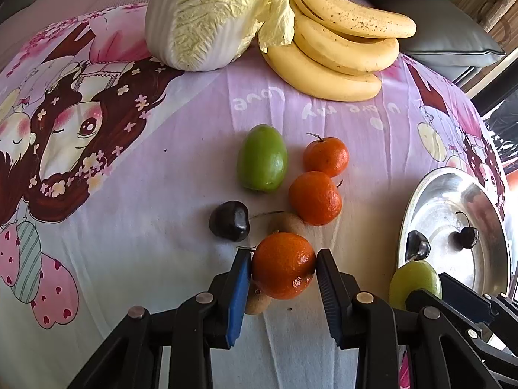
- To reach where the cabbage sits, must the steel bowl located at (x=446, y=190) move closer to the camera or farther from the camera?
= closer
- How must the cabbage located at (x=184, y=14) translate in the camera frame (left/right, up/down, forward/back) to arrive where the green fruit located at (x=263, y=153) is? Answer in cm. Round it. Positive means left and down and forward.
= [-6, +10, +4]
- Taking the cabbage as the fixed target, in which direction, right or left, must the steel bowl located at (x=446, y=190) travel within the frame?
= left
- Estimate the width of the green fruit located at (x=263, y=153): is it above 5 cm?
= no
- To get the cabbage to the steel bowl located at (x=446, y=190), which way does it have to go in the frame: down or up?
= down
